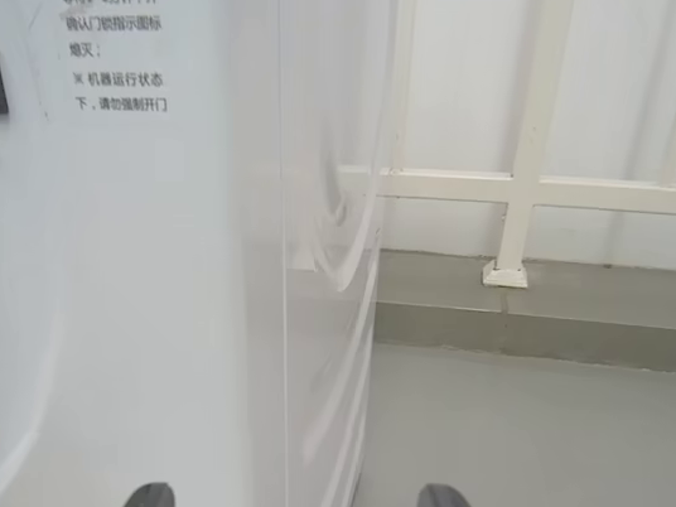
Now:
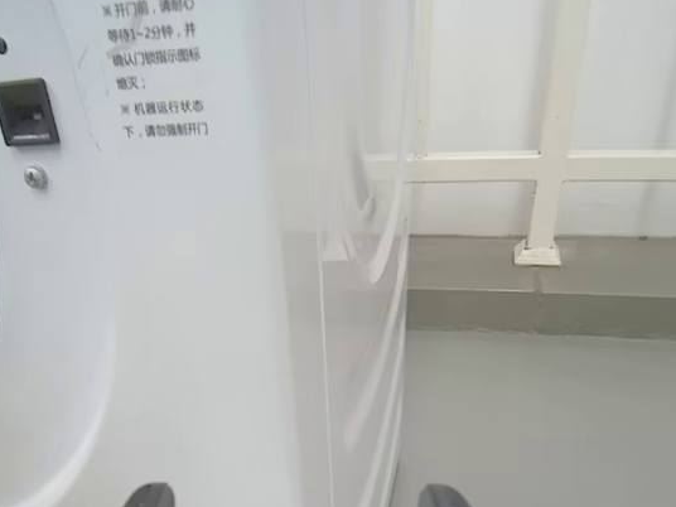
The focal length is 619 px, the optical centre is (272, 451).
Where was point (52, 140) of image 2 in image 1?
[0, 109]
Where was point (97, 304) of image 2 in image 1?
[44, 290]
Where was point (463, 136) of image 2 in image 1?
[438, 154]
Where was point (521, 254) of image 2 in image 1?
[489, 274]
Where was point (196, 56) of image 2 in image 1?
[156, 24]
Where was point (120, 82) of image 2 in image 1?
[73, 48]
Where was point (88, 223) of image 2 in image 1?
[37, 202]
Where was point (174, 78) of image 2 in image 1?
[132, 48]
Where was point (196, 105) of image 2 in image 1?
[154, 78]
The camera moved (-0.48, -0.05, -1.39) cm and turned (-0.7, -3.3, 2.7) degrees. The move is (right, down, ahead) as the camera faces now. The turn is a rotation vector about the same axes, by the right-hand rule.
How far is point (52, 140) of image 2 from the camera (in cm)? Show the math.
In image 1: (0, 109)
Lens distortion: small
With the camera's turn undone = (0, 109) rotated by (0.7, 3.3, -2.7) degrees = (24, 120)
Shift in x = 24 - 52 = -28 px
Pixels from centre = 24 - 272 = -248 px
Depth = (focal length · move right - pixels from centre · move ahead) / shift = (619 · (-0.48) - (-248) · (-1.39)) / (-28) = (-297.12 - 344.72) / (-28) = -641.84 / (-28) = 22.9 cm
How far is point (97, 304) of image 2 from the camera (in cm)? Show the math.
In image 1: (44, 290)
Lens distortion: small
With the camera's turn undone = (44, 290) rotated by (0.7, 3.3, -2.7) degrees = (76, 295)
Shift in x = 76 - 97 = -21 px
Pixels from centre = 76 - 272 = -196 px
Depth = (focal length · move right - pixels from centre · move ahead) / shift = (619 · (-0.48) - (-196) · (-1.39)) / (-21) = (-297.12 - 272.44) / (-21) = -569.56 / (-21) = 27.1 cm
